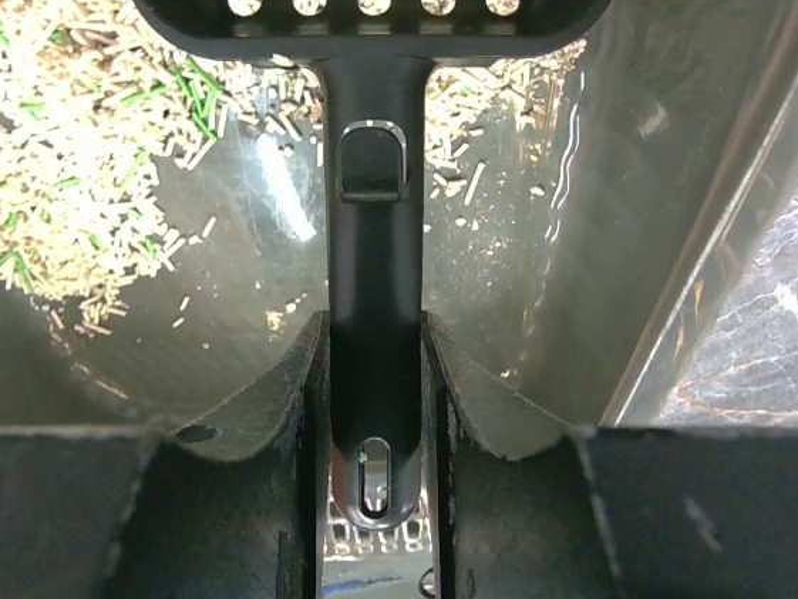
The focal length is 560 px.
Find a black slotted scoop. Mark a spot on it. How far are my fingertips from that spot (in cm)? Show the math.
Where the fingertips would meet: pixel (375, 326), depth ≈ 14.9 cm
Black slotted scoop: pixel (373, 61), depth ≈ 11.5 cm
Forward = object depth − fingertip depth = 11.5 − 14.9 = -3.4 cm
Right of the fingertips ≈ 0.0 cm
Down from the fingertips ≈ -5.9 cm
Total distance = √(forward² + right² + down²) = √((-3.4)² + 0.0² + (-5.9)²) = 6.8 cm
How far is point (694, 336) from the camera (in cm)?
13.0
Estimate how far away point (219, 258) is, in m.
0.222
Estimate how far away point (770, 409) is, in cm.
29.6
